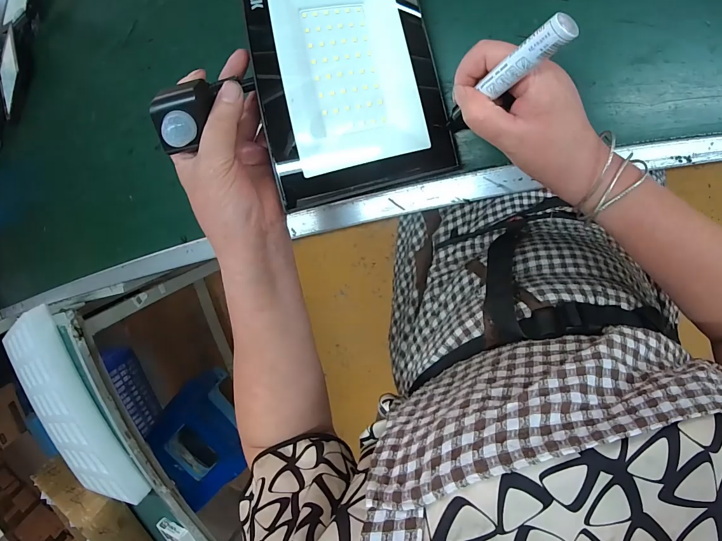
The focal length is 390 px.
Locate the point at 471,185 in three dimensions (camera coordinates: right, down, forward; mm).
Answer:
(84, -65, 285)

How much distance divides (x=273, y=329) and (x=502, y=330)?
165 millimetres

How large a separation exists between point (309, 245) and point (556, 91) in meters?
1.073

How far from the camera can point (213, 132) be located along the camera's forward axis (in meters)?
0.209

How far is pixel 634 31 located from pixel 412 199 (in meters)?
0.238

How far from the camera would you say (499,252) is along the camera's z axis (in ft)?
1.072

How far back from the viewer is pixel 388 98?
0.262 meters

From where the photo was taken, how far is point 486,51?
0.637 feet

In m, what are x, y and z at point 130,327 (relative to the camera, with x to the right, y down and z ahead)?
(-1.253, 0.310, 1.823)

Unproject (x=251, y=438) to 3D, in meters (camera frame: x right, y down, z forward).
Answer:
(-0.098, 0.143, 0.303)

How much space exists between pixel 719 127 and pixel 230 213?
389 mm

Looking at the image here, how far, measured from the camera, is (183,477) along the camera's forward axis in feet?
3.785

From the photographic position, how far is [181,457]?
1170 mm

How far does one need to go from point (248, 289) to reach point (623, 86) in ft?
1.050

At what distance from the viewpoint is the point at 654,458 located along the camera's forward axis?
0.409 feet

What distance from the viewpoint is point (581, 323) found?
0.238 metres

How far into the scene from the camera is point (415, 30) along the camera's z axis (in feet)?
0.811
